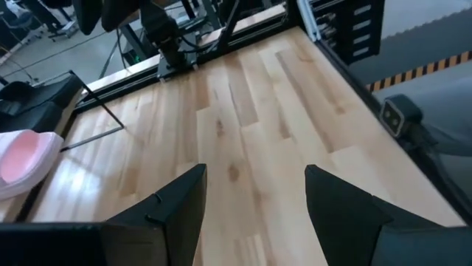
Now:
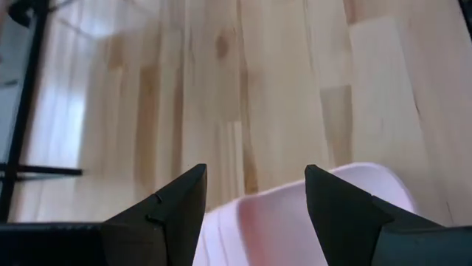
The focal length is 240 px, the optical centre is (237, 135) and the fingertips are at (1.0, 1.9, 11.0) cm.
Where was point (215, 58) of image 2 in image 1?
[229, 181]
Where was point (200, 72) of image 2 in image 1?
[215, 193]
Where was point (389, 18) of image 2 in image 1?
[355, 148]
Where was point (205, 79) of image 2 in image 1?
[221, 199]
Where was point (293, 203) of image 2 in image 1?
out of view
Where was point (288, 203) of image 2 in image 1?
out of view
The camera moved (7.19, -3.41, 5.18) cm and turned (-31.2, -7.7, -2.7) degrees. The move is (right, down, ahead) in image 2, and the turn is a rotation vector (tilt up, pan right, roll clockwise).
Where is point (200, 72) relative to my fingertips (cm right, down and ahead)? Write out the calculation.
In image 1: (215, 193)
Lens distortion: small
Without the rotation = (215, 193) rotated by (31.2, 7.7, 2.7) degrees = (248, 58)
Shift in x = 248 - 200 = 48 px
Pixels from centre = 248 - 237 = 11 px
Depth = (focal length * move right - pixels from centre * move ahead) / shift = (240 * 7.19 - 11 * 5.18) / 48 = (1725.6 - 56.98) / 48 = 1668.62 / 48 = 34.8 cm
Right of the camera = (x - centre x) * depth / focal length = (200 - 237) * 34.8 / 240 = -5.4 cm
Down from the camera = (y - centre y) * depth / focal length = (72 - 135) * 34.8 / 240 = -9.1 cm
From the fingertips = (right, down, depth) - fingertips = (-5.4, -9.1, 34.8) - (1.0, 1.9, 11.0) = (-6.4, -11.0, 23.8) cm
Between the fingers? no
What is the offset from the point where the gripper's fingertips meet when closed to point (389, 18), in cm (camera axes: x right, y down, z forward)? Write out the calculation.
In image 1: (355, 148)
Lens distortion: small
Without the rotation = (355, 148) rotated by (31.2, 7.7, 2.7) degrees = (421, 10)
Shift in x = 421 - 389 = 32 px
Pixels from centre = 421 - 237 = 184 px
Depth = (focal length * move right - pixels from centre * move ahead) / shift = (240 * 7.19 - 184 * 5.18) / 32 = (1725.6 - 953.12) / 32 = 772.48 / 32 = 24.1 cm
Right of the camera ≈ 15.5 cm
Down from the camera ≈ -11.8 cm
From the fingertips = (right, down, depth) - fingertips = (15.5, -11.8, 24.1) - (1.0, 1.9, 11.0) = (14.5, -13.7, 13.1) cm
Between the fingers? no
